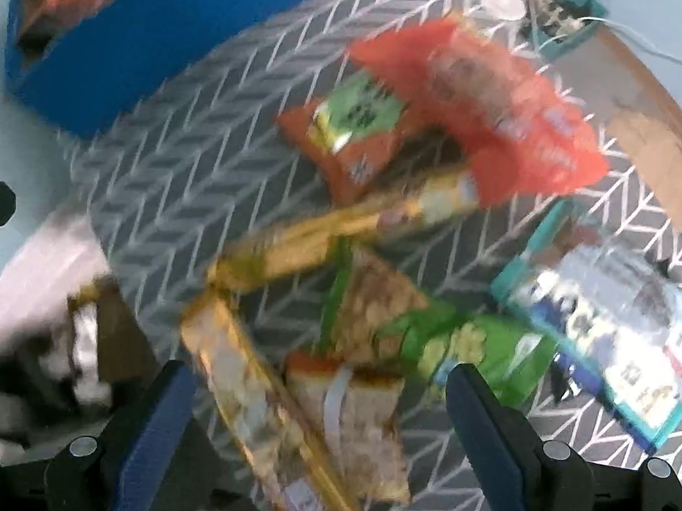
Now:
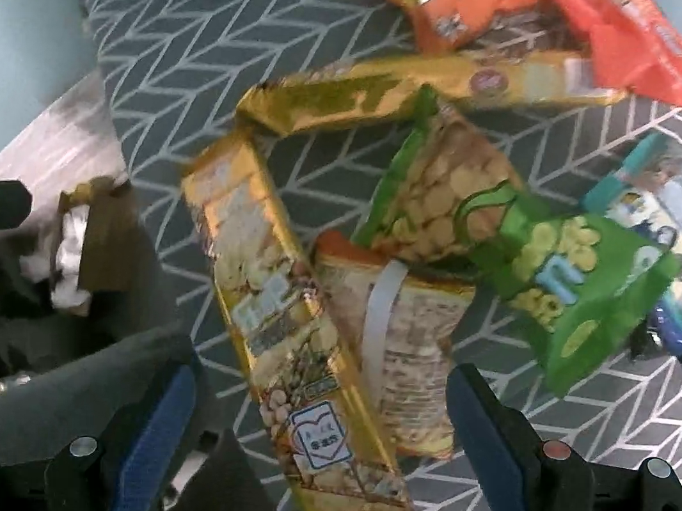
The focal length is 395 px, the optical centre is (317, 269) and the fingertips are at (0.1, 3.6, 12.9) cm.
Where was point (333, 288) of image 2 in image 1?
[299, 397]
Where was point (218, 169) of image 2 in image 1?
[203, 319]
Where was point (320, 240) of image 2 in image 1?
[287, 361]
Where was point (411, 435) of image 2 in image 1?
[373, 488]
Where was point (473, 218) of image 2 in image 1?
[383, 344]
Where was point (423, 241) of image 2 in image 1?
[357, 356]
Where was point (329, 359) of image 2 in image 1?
[300, 450]
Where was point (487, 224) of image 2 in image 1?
[392, 348]
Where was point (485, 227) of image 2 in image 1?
[391, 351]
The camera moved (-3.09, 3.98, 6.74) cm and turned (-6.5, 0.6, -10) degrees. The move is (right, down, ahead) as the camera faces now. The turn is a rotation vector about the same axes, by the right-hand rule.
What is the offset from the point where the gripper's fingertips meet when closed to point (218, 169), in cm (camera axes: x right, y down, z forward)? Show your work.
Same point in image 1: (203, 319)
Lens distortion: too large to triangulate
Depth ~ 18.1 cm
Right of the camera ~ -4.7 cm
Down from the camera ~ -4.8 cm
Offset = (right, down, depth) - fingertips = (-4.7, -4.8, 18.1) - (0.1, 3.6, 12.9) = (-4.8, -8.4, 5.2) cm
If I closed now, would that point be between the fingertips? no
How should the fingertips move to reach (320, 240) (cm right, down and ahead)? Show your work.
Same point in image 1: (287, 361)
Lens distortion: small
Without the rotation = (287, 361) rotated by (6.5, -0.6, 10) degrees = (272, 308)
Disparity in y = 308 - 240 = 68 px
Pixels from centre = 308 - 269 = 39 px
Depth = (focal length * move down - pixels from centre * move ahead) / disparity = (395 * 3.98 - 39 * 6.74) / 68 = (1572.1 - 262.86) / 68 = 1309.24 / 68 = 19.3 cm
Right of the camera = (x - centre x) * depth / focal length = (320 - 317) * 19.3 / 395 = 0.1 cm
Down from the camera = (y - centre y) * depth / focal length = (240 - 269) * 19.3 / 395 = -1.4 cm
Offset = (right, down, depth) - fingertips = (0.1, -1.4, 19.3) - (0.1, 3.6, 12.9) = (0.0, -5.0, 6.4) cm
If I closed now, would that point be between the fingertips? no
